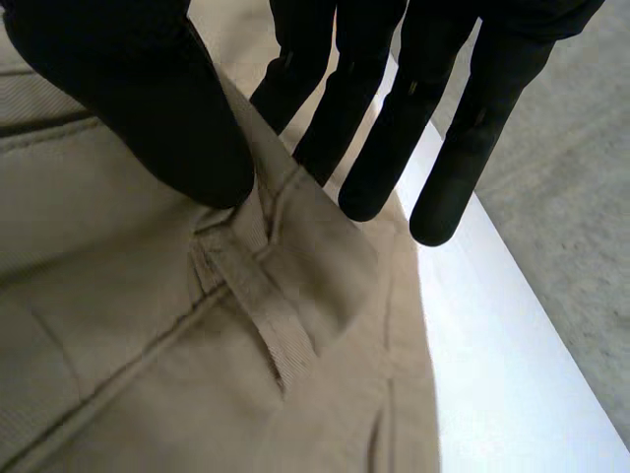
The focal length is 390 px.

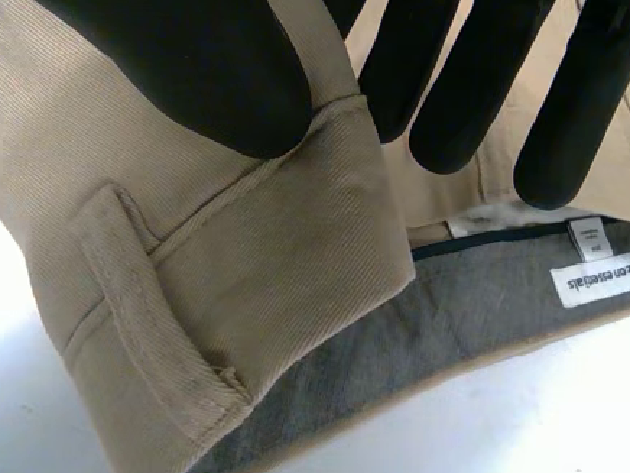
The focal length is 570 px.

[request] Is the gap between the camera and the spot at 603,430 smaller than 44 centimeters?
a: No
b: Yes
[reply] b: Yes
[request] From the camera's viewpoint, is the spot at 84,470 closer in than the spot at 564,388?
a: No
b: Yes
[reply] b: Yes
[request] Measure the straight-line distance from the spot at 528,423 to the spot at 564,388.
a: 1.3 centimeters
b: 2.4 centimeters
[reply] b: 2.4 centimeters
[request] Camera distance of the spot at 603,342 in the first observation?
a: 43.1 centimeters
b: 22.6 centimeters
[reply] a: 43.1 centimeters
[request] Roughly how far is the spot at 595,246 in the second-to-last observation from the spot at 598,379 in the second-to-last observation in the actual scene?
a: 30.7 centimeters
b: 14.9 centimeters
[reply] b: 14.9 centimeters
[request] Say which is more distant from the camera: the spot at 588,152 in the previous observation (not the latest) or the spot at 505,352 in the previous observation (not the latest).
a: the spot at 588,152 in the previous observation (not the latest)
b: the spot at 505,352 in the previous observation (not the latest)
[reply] a: the spot at 588,152 in the previous observation (not the latest)
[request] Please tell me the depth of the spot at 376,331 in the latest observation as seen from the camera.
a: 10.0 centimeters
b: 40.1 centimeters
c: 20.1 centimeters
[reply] c: 20.1 centimeters
